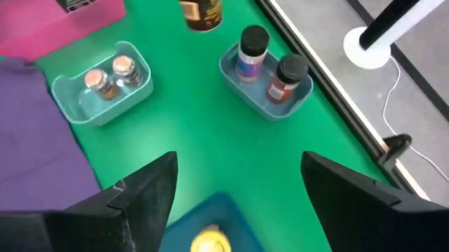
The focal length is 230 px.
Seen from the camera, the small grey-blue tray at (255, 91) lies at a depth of forty-five centimetres.
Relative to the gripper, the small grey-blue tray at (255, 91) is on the right.
